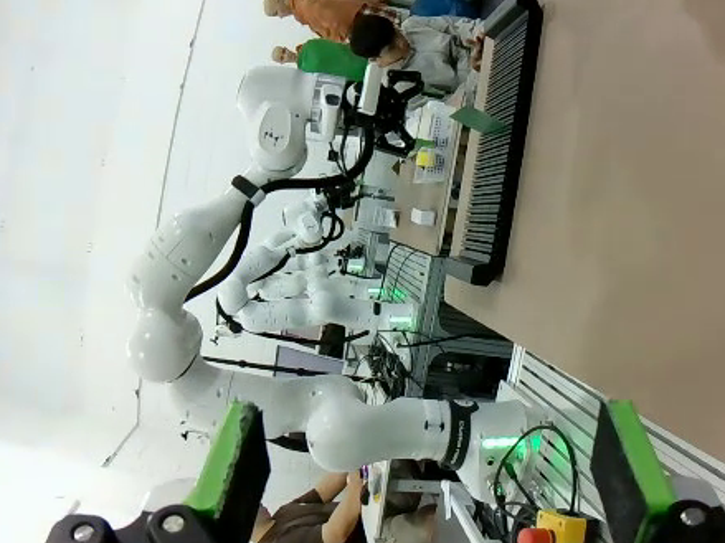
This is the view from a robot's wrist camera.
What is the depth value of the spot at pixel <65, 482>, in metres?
Around 3.96 m

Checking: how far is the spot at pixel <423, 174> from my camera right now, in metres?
Around 2.30 m

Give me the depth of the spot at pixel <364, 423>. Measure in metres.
Around 0.96 m

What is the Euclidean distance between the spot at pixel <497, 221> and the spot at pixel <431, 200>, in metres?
Around 1.30 m

